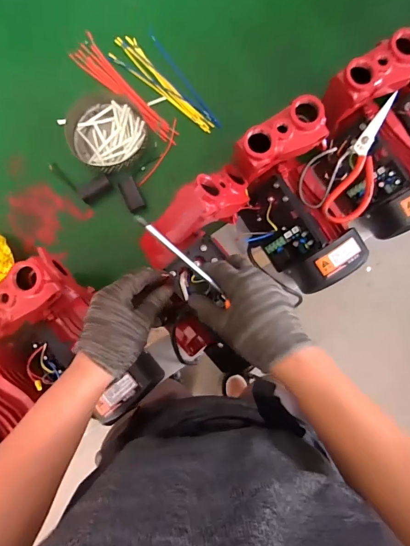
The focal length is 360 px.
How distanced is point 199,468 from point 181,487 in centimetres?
2.9

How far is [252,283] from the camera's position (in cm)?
38.2

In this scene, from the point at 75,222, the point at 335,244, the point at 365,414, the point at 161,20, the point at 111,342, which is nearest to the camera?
the point at 365,414

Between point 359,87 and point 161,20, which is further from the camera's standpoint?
point 161,20

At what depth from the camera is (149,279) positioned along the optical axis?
1.413ft

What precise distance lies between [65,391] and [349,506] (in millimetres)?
274

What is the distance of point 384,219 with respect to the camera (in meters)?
0.579

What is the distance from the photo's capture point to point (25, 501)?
308mm

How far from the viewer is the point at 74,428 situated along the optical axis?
1.180 ft

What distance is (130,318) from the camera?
403 millimetres

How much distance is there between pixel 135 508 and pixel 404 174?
0.527m

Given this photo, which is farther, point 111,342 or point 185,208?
point 185,208

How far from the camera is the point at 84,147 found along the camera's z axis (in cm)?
65.1

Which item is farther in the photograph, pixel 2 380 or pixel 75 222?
pixel 75 222

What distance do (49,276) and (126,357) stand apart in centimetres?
15.3

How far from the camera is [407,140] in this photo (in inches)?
21.57

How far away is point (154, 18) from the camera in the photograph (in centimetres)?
75.8

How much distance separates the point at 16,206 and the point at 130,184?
214 mm

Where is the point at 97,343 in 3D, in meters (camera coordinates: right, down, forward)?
(-0.115, 0.076, 0.384)

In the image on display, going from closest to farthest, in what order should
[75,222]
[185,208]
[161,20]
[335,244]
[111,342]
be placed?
1. [111,342]
2. [185,208]
3. [335,244]
4. [75,222]
5. [161,20]

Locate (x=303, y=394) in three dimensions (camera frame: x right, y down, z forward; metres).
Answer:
(0.095, 0.117, 0.348)

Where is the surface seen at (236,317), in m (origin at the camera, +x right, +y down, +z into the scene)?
(0.033, 0.048, 0.386)

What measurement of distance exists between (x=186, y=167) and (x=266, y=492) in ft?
1.798
